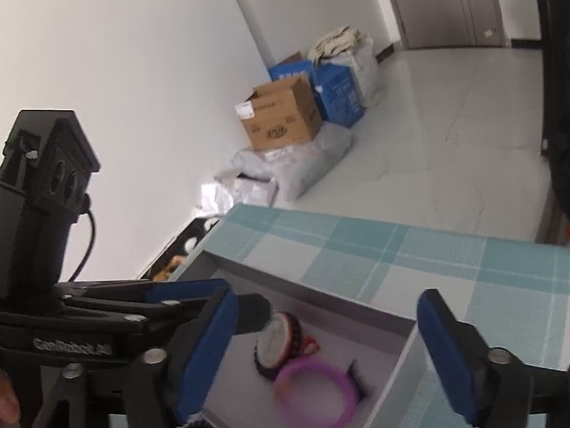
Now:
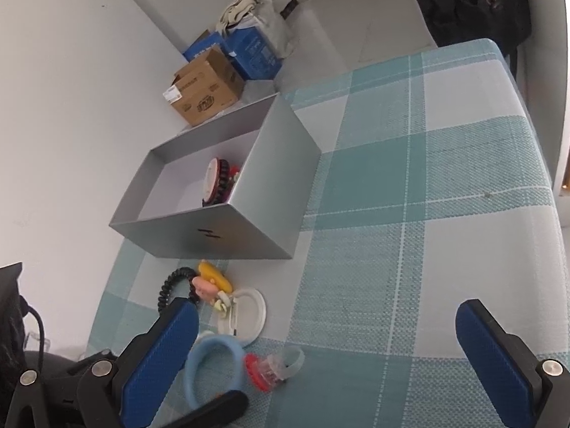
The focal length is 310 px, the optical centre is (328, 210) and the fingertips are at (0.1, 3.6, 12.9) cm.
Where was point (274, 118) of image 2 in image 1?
[405, 368]
